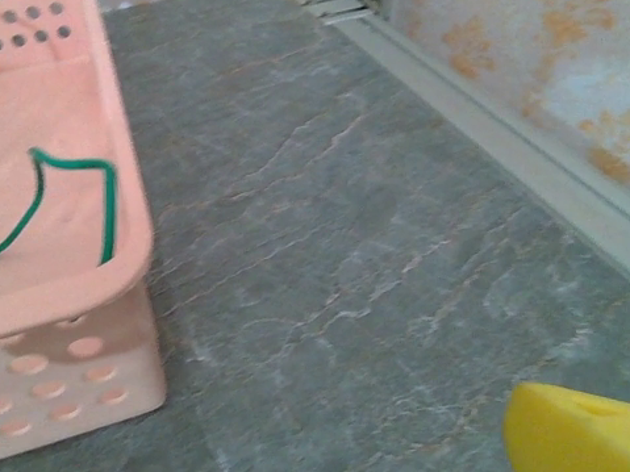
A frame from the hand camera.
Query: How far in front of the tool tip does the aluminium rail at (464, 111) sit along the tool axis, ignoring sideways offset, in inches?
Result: 9.9 in.
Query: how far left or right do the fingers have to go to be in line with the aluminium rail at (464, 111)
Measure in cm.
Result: Around 13.9 cm to the right.
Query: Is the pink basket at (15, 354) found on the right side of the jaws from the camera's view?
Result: no
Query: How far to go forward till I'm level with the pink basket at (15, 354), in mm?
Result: I'd say 27 mm.
